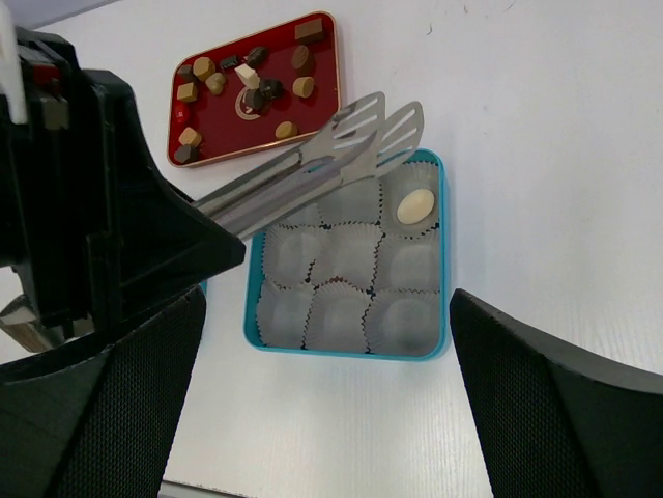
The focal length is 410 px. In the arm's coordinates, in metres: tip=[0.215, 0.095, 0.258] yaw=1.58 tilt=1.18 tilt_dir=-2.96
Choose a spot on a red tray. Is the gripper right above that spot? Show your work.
Red tray: at (229, 135)
Going straight down, the gripper lands at: (429, 335)
Gap right in the picture ≈ -0.236 m
Gap up in the picture ≈ 0.251 m
Picture right, in the arm's axes = (cos(yaw), sin(yaw)) = (cos(1.58), sin(1.58)) = (-0.009, 1.000)
Picture up, in the arm's axes = (-sin(yaw), cos(yaw)) = (-1.000, -0.009)
Move = gap right · picture right + gap up · picture up = -0.236 · (-0.009, 1.000) + 0.251 · (-1.000, -0.009) = (-0.249, -0.238) m
New position = tip + move = (0.215, 0.095) + (-0.249, -0.238) = (-0.034, -0.143) m
Length of the move = √((-0.249)² + (-0.238)²) = 0.344 m
Lined up (within 0.02 m)? 0.344 ≥ 0.02, so no
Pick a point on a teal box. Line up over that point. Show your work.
Teal box: at (256, 277)
Going straight down, the gripper lands at: (429, 335)
Gap right in the picture ≈ -0.159 m
Gap up in the picture ≈ 0.056 m
Picture right, in the arm's axes = (cos(yaw), sin(yaw)) = (cos(1.58), sin(1.58)) = (-0.009, 1.000)
Picture up, in the arm's axes = (-sin(yaw), cos(yaw)) = (-1.000, -0.009)
Move = gap right · picture right + gap up · picture up = -0.159 · (-0.009, 1.000) + 0.056 · (-1.000, -0.009) = (-0.055, -0.160) m
New position = tip + move = (0.215, 0.095) + (-0.055, -0.160) = (0.160, -0.065) m
Length of the move = √((-0.055)² + (-0.160)²) = 0.169 m
Lined up before the move (within 0.02 m)? 0.169 ≥ 0.02, so no
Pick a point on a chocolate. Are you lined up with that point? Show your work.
Chocolate: at (303, 61)
Going straight down, the gripper lands at: (429, 335)
Gap right in the picture ≈ -0.127 m
Gap up in the picture ≈ 0.318 m
Picture right, in the arm's axes = (cos(yaw), sin(yaw)) = (cos(1.58), sin(1.58)) = (-0.009, 1.000)
Picture up, in the arm's axes = (-sin(yaw), cos(yaw)) = (-1.000, -0.009)
Move = gap right · picture right + gap up · picture up = -0.127 · (-0.009, 1.000) + 0.318 · (-1.000, -0.009) = (-0.317, -0.130) m
New position = tip + move = (0.215, 0.095) + (-0.317, -0.130) = (-0.102, -0.035) m
Length of the move = √((-0.317)² + (-0.130)²) = 0.343 m
Lined up (within 0.02 m)? 0.343 ≥ 0.02, so no
